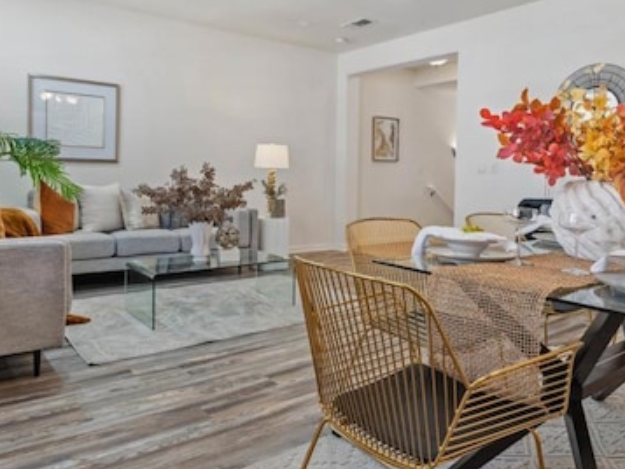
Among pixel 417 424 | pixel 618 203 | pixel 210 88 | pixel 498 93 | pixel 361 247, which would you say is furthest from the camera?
pixel 210 88

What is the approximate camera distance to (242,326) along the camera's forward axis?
3482mm

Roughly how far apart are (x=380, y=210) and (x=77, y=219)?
158 inches

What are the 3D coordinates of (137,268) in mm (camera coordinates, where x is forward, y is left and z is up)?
(3545, 1151, -216)

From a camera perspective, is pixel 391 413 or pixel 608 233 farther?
pixel 608 233

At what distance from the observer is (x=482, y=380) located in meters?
1.06

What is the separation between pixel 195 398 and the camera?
7.98 feet

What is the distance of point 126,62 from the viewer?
538 cm

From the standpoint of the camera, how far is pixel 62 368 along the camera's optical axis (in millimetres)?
2787

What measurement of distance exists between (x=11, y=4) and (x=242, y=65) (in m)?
2.32

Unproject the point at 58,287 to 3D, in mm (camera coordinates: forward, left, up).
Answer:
(2605, 1213, -248)

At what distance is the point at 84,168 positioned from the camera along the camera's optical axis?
208 inches

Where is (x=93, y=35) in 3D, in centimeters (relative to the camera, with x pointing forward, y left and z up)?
(517, 217, 199)

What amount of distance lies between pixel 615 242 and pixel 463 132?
145 inches

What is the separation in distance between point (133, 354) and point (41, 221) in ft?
6.88

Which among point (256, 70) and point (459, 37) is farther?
point (256, 70)

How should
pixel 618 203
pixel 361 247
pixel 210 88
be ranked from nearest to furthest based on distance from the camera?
pixel 618 203 → pixel 361 247 → pixel 210 88

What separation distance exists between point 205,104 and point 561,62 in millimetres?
3765

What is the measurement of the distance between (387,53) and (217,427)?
5058mm

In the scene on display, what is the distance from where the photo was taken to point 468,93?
199 inches

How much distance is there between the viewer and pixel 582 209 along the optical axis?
1.65m

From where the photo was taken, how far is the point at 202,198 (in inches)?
151

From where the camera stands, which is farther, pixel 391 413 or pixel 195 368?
pixel 195 368
